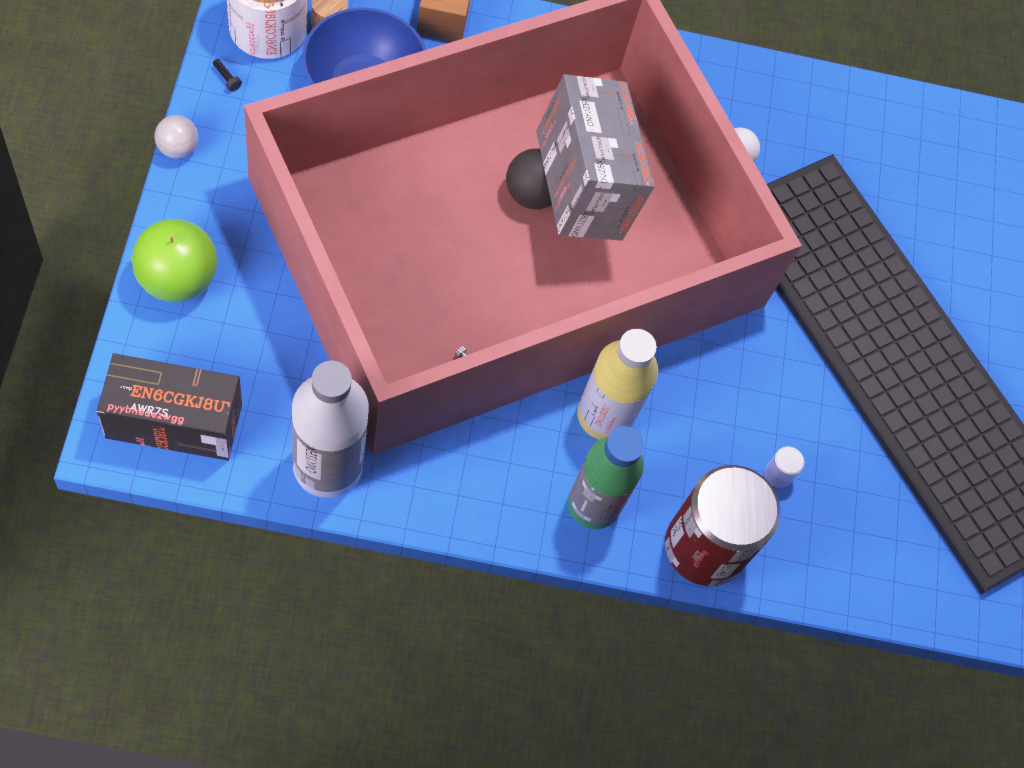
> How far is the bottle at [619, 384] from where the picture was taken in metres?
About 1.28 m
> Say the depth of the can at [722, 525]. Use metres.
About 1.24 m
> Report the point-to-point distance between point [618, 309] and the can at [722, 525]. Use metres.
About 0.20 m
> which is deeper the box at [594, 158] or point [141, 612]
Point [141, 612]
